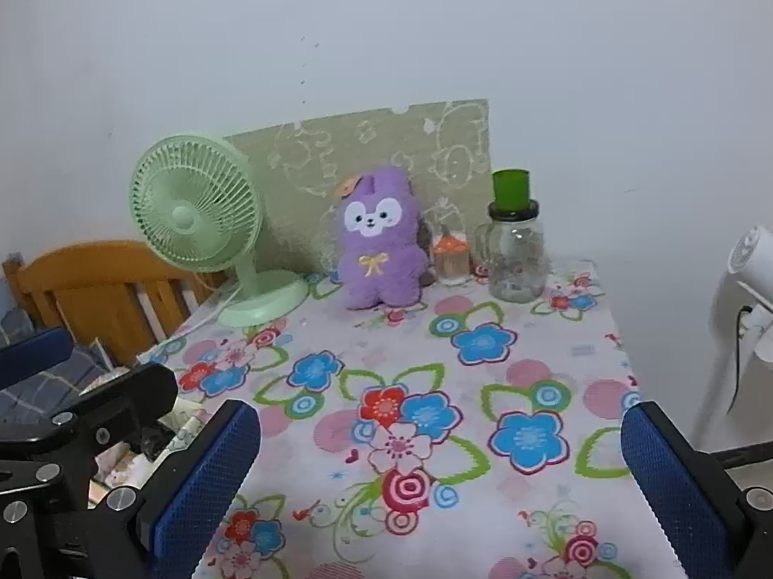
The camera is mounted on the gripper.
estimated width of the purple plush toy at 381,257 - 0.123m
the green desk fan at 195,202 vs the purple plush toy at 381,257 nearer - The green desk fan
